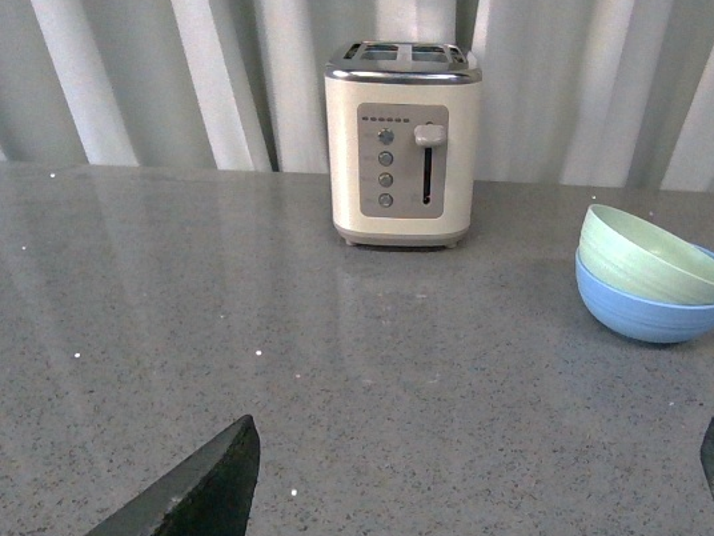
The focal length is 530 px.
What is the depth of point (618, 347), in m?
0.44
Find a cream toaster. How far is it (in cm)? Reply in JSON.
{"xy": [401, 99], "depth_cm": 48.3}
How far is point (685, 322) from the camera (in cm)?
41.1
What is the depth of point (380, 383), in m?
0.39
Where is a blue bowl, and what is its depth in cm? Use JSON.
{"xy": [641, 319], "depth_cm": 41.2}
